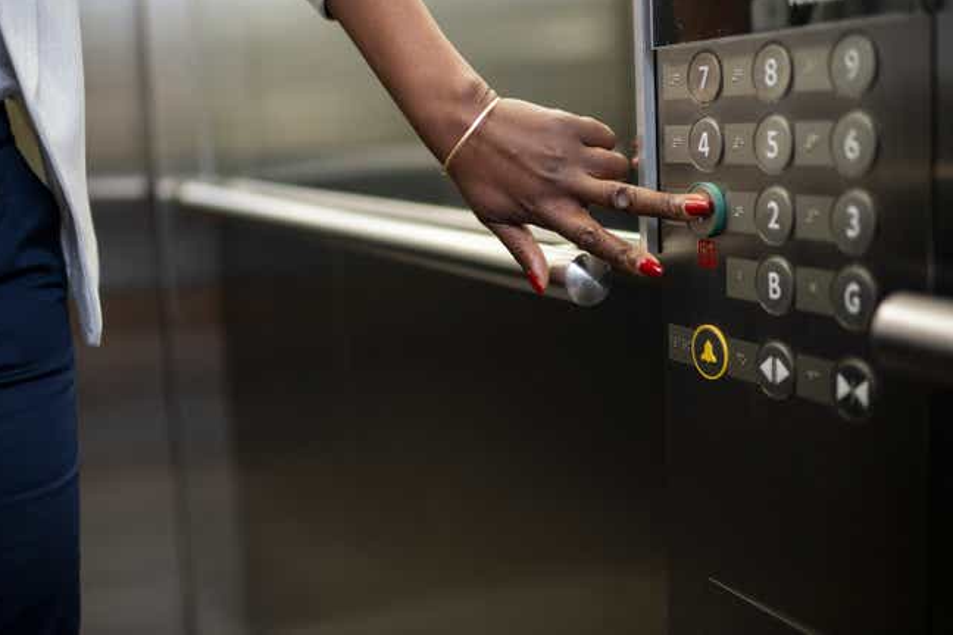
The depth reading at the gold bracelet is 1.22 metres.
